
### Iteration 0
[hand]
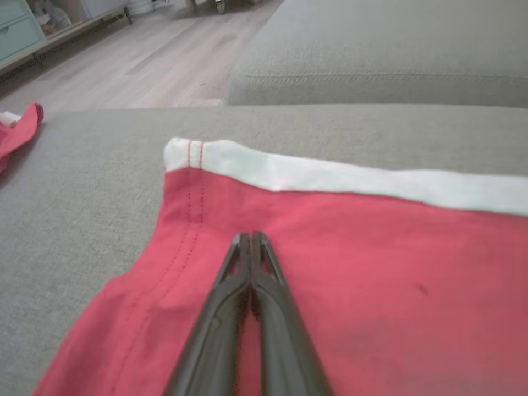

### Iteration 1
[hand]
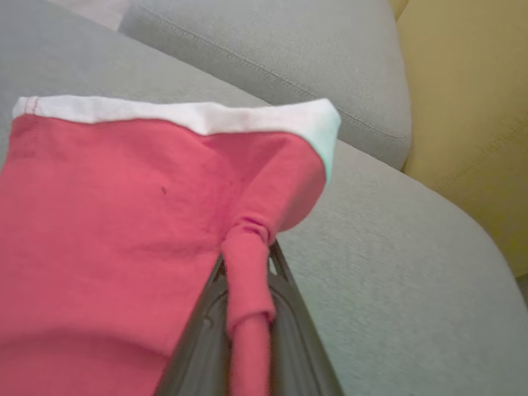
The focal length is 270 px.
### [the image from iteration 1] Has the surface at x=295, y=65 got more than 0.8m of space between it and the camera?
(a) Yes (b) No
b


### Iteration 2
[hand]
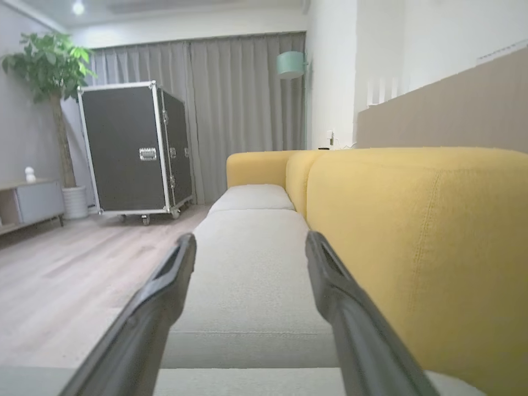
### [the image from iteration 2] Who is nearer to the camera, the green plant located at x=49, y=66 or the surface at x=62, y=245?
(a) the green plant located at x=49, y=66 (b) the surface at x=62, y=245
b

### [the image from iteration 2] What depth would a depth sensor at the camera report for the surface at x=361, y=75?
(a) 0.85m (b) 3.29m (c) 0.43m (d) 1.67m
d

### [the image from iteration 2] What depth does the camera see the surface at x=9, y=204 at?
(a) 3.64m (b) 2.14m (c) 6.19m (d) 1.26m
b

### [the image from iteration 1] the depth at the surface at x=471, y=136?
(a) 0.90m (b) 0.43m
b

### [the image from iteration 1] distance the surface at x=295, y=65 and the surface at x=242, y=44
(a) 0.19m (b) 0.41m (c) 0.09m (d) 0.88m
c

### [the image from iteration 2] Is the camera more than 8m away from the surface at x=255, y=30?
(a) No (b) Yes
a

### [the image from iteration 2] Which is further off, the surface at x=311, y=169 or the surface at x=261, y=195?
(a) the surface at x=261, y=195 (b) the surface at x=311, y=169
a

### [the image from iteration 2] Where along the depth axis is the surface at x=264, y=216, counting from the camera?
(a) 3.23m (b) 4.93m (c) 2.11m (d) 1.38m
d

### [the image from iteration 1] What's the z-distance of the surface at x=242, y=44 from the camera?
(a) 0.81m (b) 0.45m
b

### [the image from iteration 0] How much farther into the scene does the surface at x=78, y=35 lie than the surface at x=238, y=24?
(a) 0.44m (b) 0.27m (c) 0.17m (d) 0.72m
a

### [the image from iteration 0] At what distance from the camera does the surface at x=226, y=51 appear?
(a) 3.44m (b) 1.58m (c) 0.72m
b

